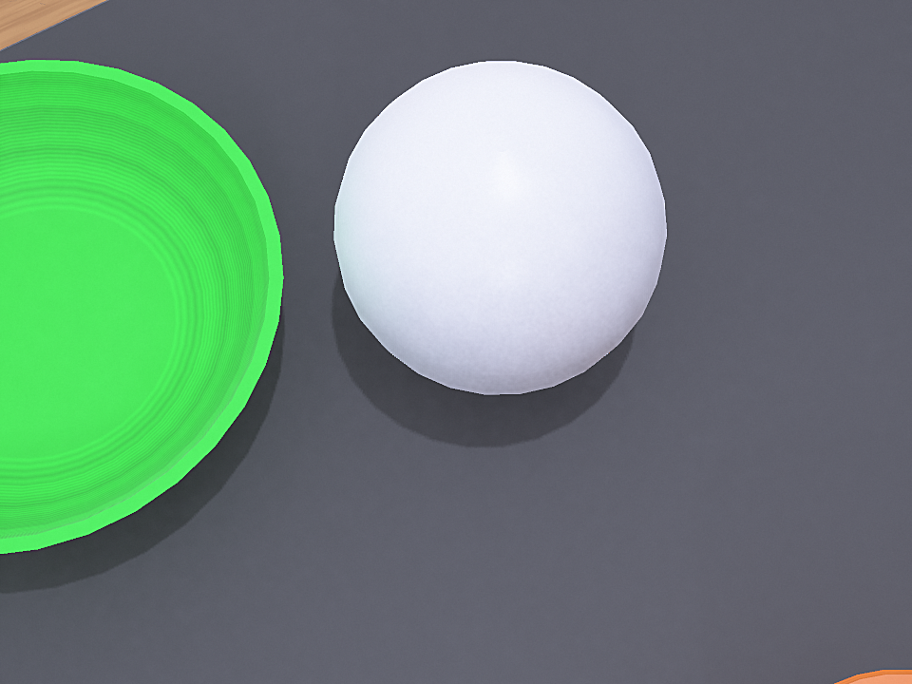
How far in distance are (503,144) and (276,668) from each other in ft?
0.383

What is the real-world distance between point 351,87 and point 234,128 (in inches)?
1.18

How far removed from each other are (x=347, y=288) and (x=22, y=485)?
8.2cm

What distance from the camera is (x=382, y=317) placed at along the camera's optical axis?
278mm

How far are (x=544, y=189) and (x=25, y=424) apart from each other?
0.129 m

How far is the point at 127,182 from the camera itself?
33.1 centimetres

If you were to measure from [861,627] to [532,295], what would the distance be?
0.332ft

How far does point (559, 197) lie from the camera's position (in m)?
0.262

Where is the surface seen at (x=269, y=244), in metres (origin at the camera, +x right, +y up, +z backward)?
(-0.040, 0.021, -0.304)

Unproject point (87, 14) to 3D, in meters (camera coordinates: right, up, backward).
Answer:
(-0.092, 0.082, -0.359)

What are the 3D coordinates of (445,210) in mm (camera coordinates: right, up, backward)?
(-2, 24, -263)

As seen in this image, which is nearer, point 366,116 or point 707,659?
point 707,659

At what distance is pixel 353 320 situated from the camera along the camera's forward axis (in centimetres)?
32.4

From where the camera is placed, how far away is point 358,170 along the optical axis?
0.912ft

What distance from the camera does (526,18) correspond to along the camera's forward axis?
14.00 inches

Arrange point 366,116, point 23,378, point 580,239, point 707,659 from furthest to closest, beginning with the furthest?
point 366,116 > point 23,378 > point 707,659 > point 580,239

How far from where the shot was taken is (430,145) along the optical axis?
0.267 meters

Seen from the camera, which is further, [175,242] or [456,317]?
[175,242]

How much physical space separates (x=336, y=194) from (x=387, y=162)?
0.068 metres

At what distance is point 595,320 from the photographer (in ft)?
0.895

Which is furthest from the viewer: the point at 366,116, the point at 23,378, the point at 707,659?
the point at 366,116

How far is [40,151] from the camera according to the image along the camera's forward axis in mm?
332

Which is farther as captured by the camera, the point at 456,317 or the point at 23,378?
the point at 23,378
